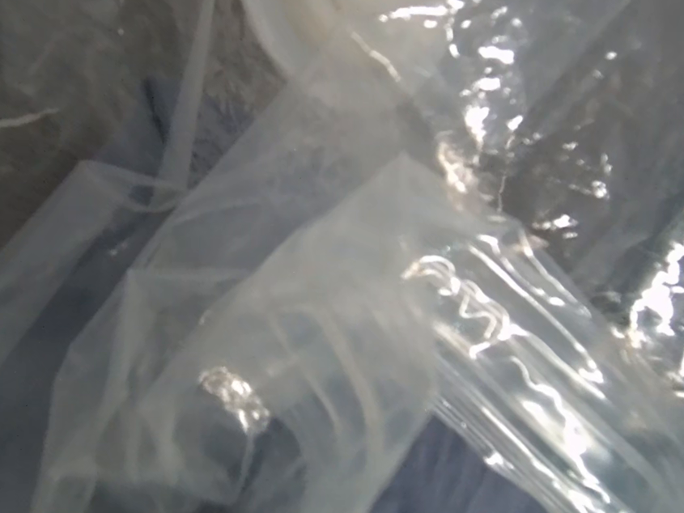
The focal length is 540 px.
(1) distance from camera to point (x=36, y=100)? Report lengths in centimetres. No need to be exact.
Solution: 10 cm
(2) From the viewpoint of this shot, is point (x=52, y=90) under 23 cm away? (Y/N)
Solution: Y
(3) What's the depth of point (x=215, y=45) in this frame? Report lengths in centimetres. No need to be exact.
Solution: 13 cm
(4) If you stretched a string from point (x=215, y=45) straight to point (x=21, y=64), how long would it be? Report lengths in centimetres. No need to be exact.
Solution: 5 cm
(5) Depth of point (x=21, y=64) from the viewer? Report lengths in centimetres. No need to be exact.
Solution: 10 cm
